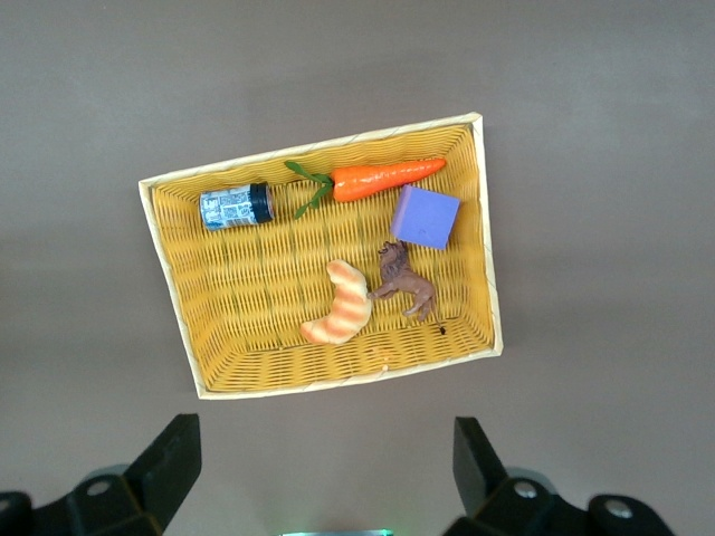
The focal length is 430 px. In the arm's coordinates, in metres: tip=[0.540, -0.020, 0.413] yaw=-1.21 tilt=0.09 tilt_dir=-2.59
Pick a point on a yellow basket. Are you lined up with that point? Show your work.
Yellow basket: at (324, 257)
Going straight down, the gripper lands at: (343, 252)
Offset right in the image: about -0.024 m
Offset up in the image: about -0.007 m
Image right, in the arm's axes = (cos(yaw), sin(yaw)) = (cos(-1.21), sin(-1.21)) = (0.353, -0.936)
Image up, in the arm's axes = (-sin(yaw), cos(yaw)) = (0.936, 0.353)
Move = offset right * image right + offset up * image up = -0.024 * (0.353, -0.936) + (-0.007) * (0.936, 0.353) = (-0.015, 0.020) m
New position = tip + move = (0.540, -0.020) + (-0.015, 0.020) = (0.525, 0.000) m
Distance to move = sqrt((-0.015)^2 + 0.020^2) = 0.025 m
Lined up (within 0.02 m)? 0.025 >= 0.02, so no
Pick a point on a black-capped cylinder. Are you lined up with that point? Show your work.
Black-capped cylinder: at (235, 206)
Going straight down, the gripper lands at: (343, 252)
Offset right in the image: about -0.123 m
Offset up in the image: about 0.065 m
Image right, in the arm's axes = (cos(yaw), sin(yaw)) = (cos(-1.21), sin(-1.21)) = (0.353, -0.936)
Image up, in the arm's axes = (-sin(yaw), cos(yaw)) = (0.936, 0.353)
Move = offset right * image right + offset up * image up = -0.123 * (0.353, -0.936) + 0.065 * (0.936, 0.353) = (0.017, 0.138) m
New position = tip + move = (0.540, -0.020) + (0.017, 0.138) = (0.557, 0.118) m
Distance to move = sqrt(0.017^2 + 0.138^2) = 0.139 m
Lined up (within 0.02 m)? 0.139 >= 0.02, so no
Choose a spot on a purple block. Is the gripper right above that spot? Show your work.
Purple block: at (425, 217)
Going straight down, the gripper lands at: (343, 252)
Offset right in the image: about 0.095 m
Offset up in the image: about 0.048 m
Image right, in the arm's axes = (cos(yaw), sin(yaw)) = (cos(-1.21), sin(-1.21)) = (0.353, -0.936)
Image up, in the arm's axes = (-sin(yaw), cos(yaw)) = (0.936, 0.353)
Move = offset right * image right + offset up * image up = 0.095 * (0.353, -0.936) + 0.048 * (0.936, 0.353) = (0.078, -0.072) m
New position = tip + move = (0.540, -0.020) + (0.078, -0.072) = (0.618, -0.092) m
Distance to move = sqrt(0.078^2 + (-0.072)^2) = 0.106 m
Lined up (within 0.02 m)? 0.106 >= 0.02, so no
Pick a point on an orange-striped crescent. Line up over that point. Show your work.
Orange-striped crescent: at (341, 305)
Going straight down, the gripper lands at: (343, 252)
Offset right in the image: about -0.004 m
Offset up in the image: about -0.064 m
Image right, in the arm's axes = (cos(yaw), sin(yaw)) = (cos(-1.21), sin(-1.21)) = (0.353, -0.936)
Image up, in the arm's axes = (-sin(yaw), cos(yaw)) = (0.936, 0.353)
Move = offset right * image right + offset up * image up = -0.004 * (0.353, -0.936) + (-0.064) * (0.936, 0.353) = (-0.061, -0.019) m
New position = tip + move = (0.540, -0.020) + (-0.061, -0.019) = (0.479, -0.039) m
Distance to move = sqrt((-0.061)^2 + (-0.019)^2) = 0.064 m
Already lined up (within 0.02 m)? 0.064 >= 0.02, so no
